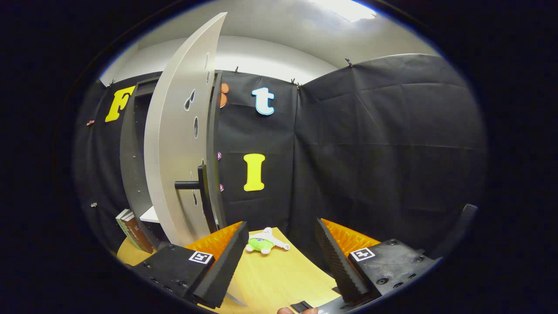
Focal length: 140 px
the surface at [323, 123]–the surface at [369, 171] distance ... 51.5 cm
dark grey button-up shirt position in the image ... not in frame
the small green-and-white plush toy camera distance ... 67.4 cm
distance camera to the surface at [349, 151] ... 82.7 cm
